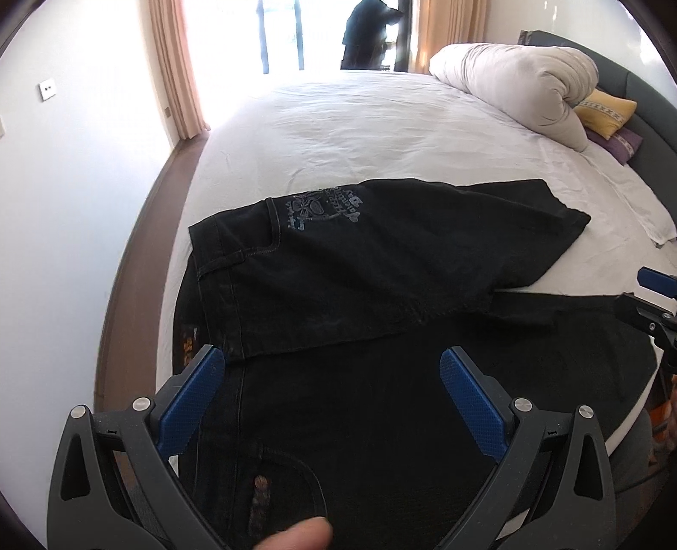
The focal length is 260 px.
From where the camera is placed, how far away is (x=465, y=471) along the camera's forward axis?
0.563 ft

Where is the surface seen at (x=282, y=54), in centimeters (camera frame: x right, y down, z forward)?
(-56.4, -224.2, 195.0)

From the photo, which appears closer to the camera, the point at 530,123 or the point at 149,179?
the point at 530,123

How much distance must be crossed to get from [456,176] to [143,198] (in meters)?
1.556

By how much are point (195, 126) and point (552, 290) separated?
100.14 inches

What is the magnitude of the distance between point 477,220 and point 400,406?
28.8 cm

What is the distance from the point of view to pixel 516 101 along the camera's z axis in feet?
2.625

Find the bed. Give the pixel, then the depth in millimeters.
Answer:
(382,125), 608 millimeters

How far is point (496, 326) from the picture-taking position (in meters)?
0.264

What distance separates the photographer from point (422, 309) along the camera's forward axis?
270 millimetres

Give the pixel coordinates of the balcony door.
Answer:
[293,31]

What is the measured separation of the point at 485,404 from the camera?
0.070m

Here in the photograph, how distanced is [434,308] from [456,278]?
5.2cm

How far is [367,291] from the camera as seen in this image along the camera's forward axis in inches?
11.01

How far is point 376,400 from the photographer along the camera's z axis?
0.220m

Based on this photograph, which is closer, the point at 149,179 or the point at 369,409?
the point at 369,409

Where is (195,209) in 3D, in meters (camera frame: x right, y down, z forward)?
(-0.247, -0.115, 0.401)

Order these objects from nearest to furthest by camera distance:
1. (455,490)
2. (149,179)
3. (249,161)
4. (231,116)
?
(455,490) → (249,161) → (231,116) → (149,179)

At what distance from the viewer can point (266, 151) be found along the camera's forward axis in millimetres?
515
